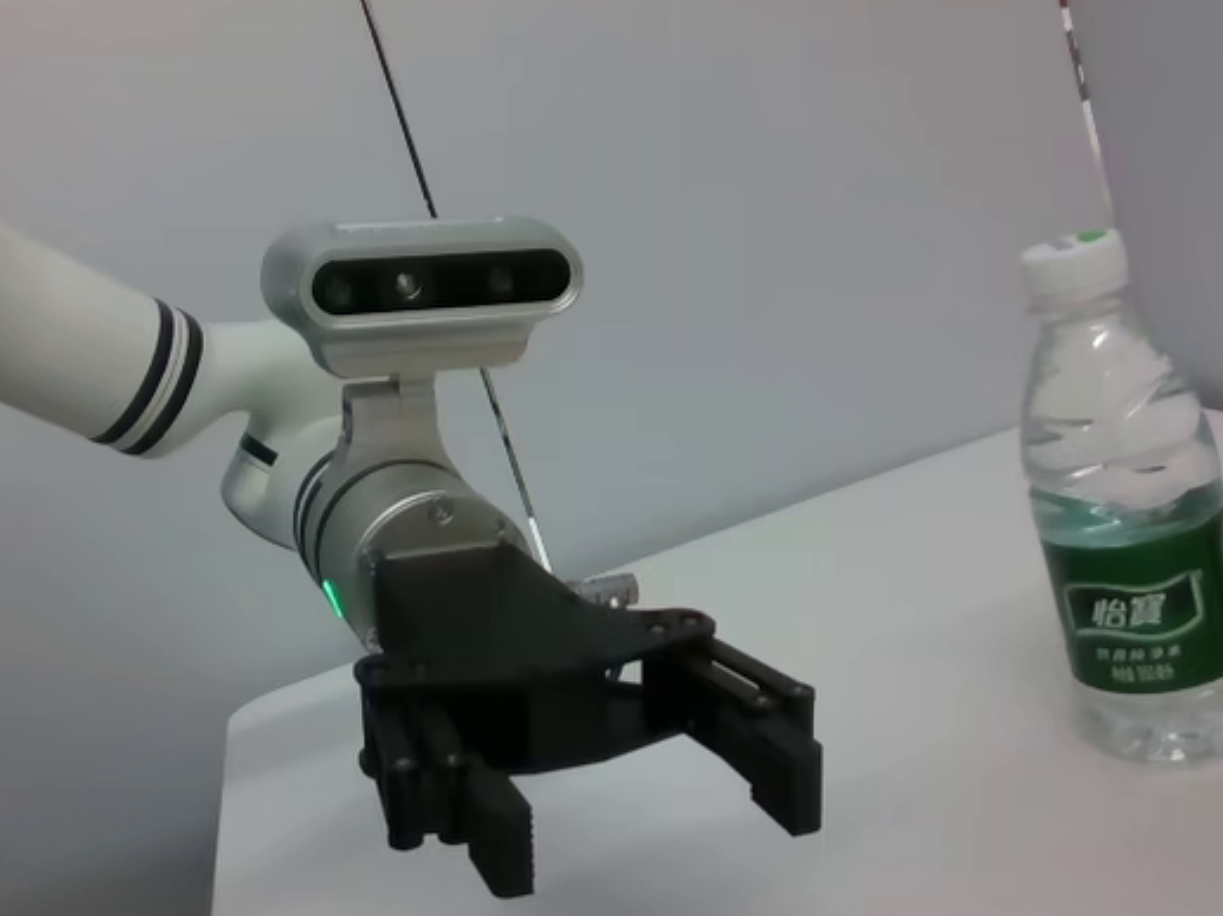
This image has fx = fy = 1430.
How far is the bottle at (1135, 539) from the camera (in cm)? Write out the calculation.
Real size ~ 18.0 cm
Edges: (1078, 236), (1178, 764)
Size in pixels = sqrt((1178 - 1078)**2 + (764 - 236)**2) = 537 px
Distance = focal length * real size / size in pixels = 1430 * 18.0 / 537 = 47.9 cm
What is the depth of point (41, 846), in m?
0.89
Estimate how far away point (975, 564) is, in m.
0.72
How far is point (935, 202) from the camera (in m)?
0.88
